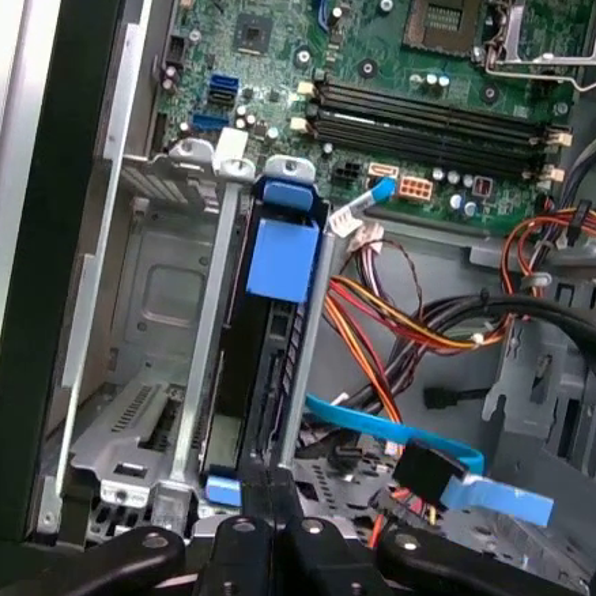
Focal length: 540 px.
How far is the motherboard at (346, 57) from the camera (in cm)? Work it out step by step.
Real size ≈ 24.5 cm
Edges: (173, 27), (575, 98)
Apparent size = √((575 - 173)² + (98 - 27)²) = 408 px
Depth = focal length × real size / apparent size = 540 × 24.5 / 408 = 32.4 cm
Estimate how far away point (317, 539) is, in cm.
10.7
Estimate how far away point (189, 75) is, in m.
0.322
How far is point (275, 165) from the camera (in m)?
0.183
